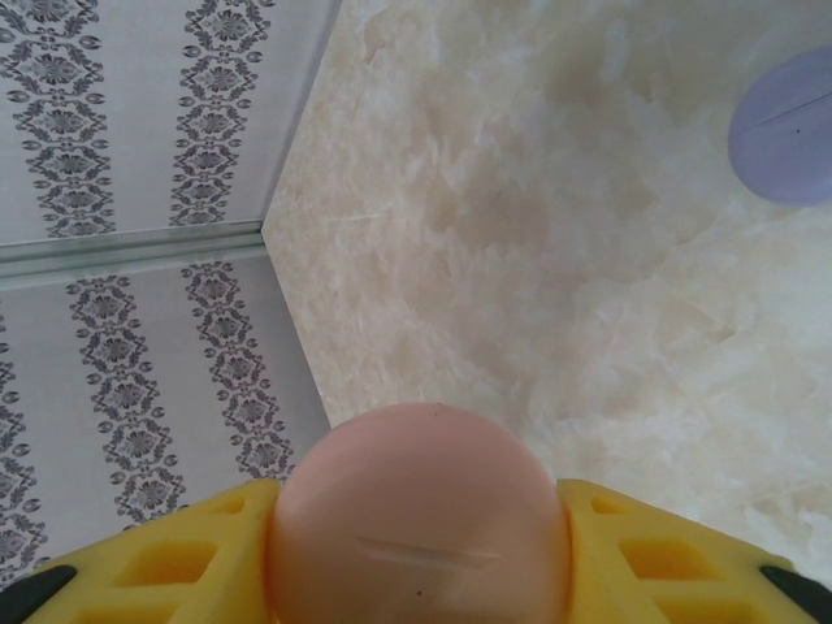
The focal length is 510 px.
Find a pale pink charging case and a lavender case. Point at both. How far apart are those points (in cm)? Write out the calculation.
Pale pink charging case: at (417, 520), depth: about 7.7 cm
Lavender case: at (785, 128), depth: about 16.8 cm
Gap in the image plane: about 15.4 cm
Depth gap = 16.8 - 7.7 = 9.1 cm
Distance = sqrt(gap in the image plane^2 + depth gap^2) = sqrt(15.4^2 + 9.1^2) = 17.9 cm
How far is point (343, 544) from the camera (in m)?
0.077
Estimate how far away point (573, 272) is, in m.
0.276
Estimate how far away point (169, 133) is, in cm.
52.5
